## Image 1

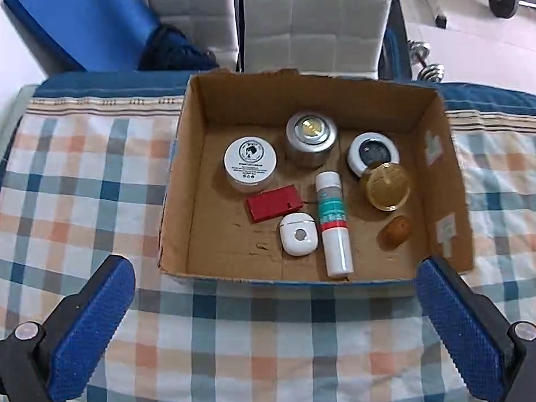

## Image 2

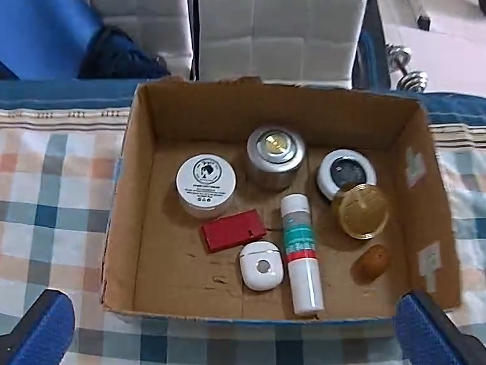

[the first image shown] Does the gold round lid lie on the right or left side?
right

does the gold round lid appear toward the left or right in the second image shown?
right

